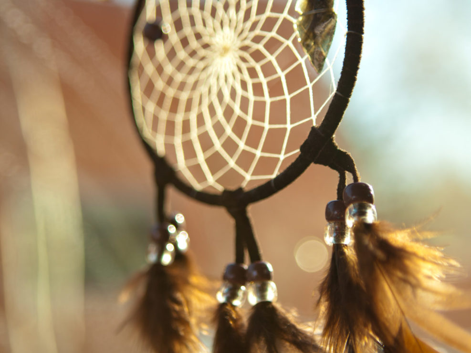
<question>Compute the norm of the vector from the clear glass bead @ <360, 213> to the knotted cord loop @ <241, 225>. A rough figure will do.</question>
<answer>5 cm</answer>
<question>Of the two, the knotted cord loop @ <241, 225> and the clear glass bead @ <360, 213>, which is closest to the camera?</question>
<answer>the clear glass bead</answer>
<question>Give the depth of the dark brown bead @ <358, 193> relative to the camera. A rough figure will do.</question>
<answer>16 cm</answer>
